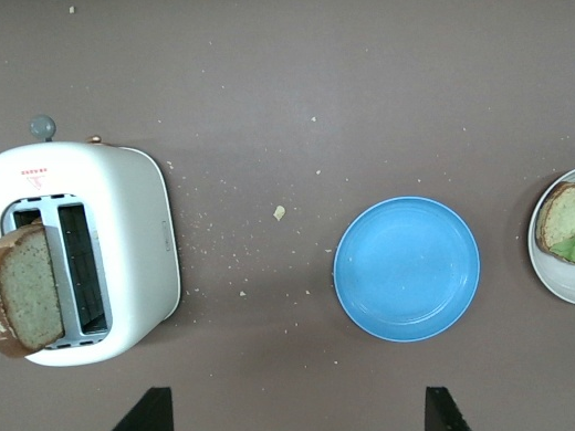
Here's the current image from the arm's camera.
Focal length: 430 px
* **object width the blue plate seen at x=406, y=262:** 0.199m.
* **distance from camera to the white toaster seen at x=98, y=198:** 0.410m.
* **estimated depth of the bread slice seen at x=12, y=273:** 0.359m.
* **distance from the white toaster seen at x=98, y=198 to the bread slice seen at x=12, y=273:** 0.097m.
